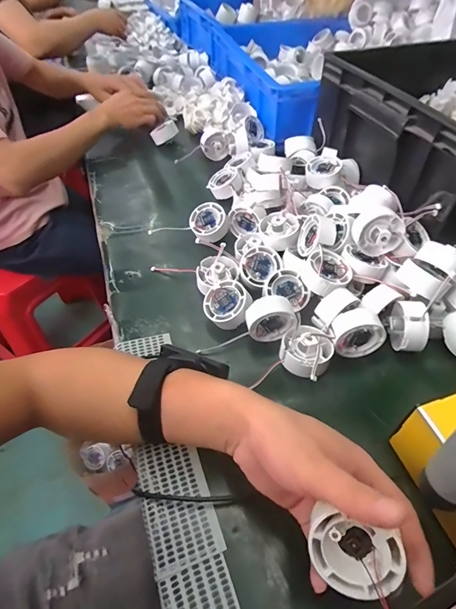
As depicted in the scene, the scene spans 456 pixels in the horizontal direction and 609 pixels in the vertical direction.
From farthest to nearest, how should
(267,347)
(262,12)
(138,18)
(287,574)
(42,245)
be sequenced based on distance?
(138,18)
(262,12)
(42,245)
(267,347)
(287,574)

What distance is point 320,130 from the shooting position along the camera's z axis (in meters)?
0.645

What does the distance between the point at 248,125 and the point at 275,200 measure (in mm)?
264

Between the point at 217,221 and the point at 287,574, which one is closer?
the point at 287,574

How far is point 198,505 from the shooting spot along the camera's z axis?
296mm

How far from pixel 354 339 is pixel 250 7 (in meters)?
1.225

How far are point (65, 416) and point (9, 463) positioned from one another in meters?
0.957

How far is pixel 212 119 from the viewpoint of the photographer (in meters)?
0.742

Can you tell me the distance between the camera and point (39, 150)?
62.8cm

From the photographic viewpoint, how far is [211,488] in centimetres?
29.8

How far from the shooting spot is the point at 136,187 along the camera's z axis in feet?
2.076

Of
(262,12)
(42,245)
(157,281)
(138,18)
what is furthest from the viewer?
(138,18)

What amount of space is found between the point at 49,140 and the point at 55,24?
74.5cm

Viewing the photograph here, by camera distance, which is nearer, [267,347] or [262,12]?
[267,347]

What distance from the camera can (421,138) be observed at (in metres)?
0.452

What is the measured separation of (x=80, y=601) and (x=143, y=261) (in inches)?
15.51

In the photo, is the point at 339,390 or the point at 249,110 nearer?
the point at 339,390

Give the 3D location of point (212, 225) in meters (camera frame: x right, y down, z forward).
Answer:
(-0.023, -0.116, 0.516)

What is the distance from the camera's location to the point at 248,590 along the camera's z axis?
0.262m

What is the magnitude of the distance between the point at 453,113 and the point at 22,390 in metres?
0.779

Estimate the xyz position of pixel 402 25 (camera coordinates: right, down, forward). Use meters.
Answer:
(0.419, -0.670, 0.844)

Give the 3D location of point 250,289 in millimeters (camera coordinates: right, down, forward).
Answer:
(28, -19, 447)

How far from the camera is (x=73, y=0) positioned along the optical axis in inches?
65.33
